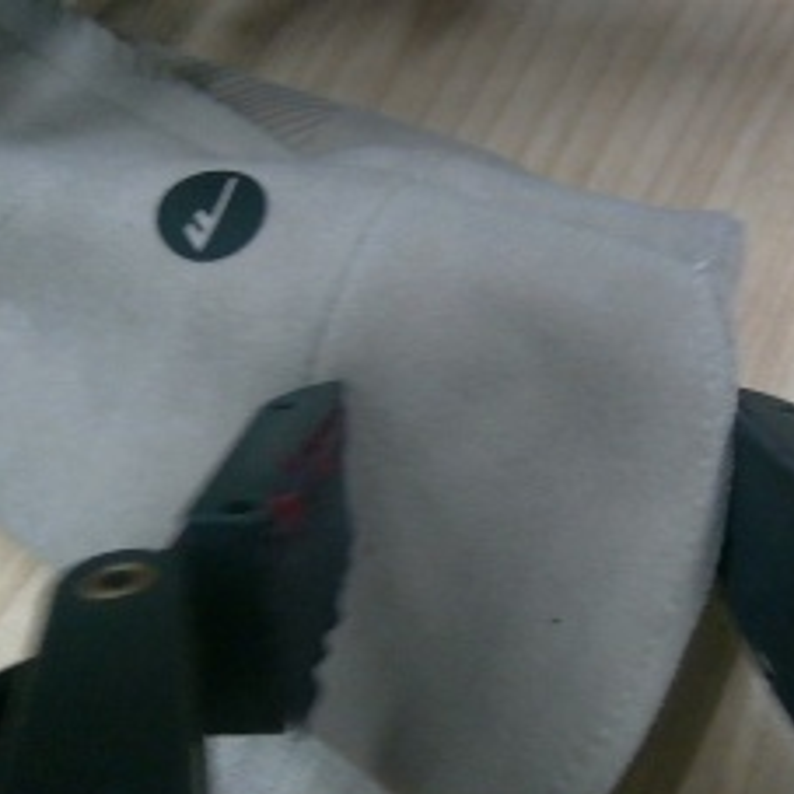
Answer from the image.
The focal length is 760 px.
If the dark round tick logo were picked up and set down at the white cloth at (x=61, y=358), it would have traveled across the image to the left.
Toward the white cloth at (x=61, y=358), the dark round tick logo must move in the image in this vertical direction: down.
